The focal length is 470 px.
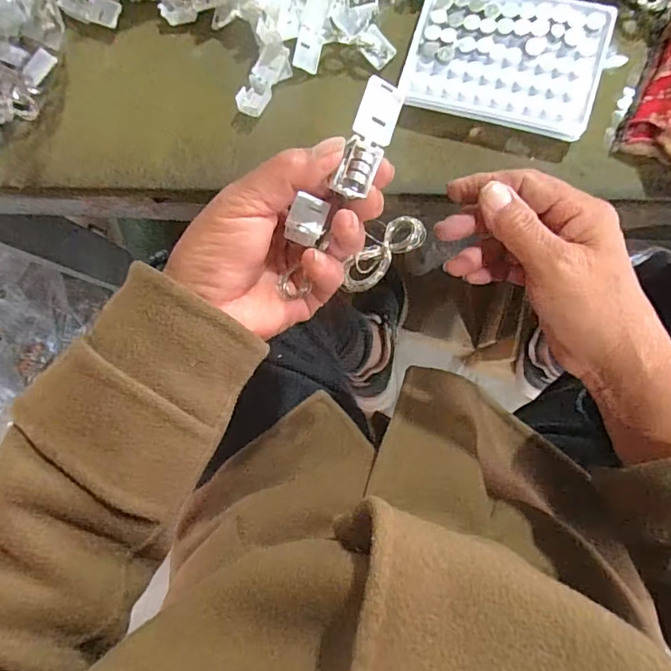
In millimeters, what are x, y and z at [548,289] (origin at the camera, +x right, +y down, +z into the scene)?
(110, -24, 244)

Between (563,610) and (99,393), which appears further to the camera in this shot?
(99,393)

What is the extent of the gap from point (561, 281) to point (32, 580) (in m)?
0.286

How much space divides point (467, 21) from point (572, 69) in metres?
0.080

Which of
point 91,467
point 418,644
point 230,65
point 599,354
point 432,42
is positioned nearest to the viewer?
point 418,644

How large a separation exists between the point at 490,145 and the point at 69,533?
350 mm

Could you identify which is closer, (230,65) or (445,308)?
(230,65)

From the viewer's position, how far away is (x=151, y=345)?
224 millimetres

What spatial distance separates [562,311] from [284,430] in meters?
0.246

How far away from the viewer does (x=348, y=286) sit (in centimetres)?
27.6

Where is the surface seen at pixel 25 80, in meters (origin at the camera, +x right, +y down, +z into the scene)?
(-0.237, -0.195, 0.361)

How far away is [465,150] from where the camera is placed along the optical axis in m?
0.341

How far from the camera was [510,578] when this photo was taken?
0.565 feet

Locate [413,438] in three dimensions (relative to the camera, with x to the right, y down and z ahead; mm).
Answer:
(57, 75, 342)

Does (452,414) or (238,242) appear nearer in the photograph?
(238,242)

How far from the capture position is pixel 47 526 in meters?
0.217

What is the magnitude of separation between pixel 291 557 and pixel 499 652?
10.7cm

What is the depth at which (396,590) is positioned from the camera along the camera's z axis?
0.537ft

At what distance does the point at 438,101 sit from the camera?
1.097ft

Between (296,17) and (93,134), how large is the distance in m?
0.181

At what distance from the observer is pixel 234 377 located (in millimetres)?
249

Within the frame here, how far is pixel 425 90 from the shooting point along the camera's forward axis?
334 millimetres

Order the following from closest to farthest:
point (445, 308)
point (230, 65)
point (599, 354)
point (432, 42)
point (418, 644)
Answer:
point (418, 644)
point (599, 354)
point (432, 42)
point (230, 65)
point (445, 308)
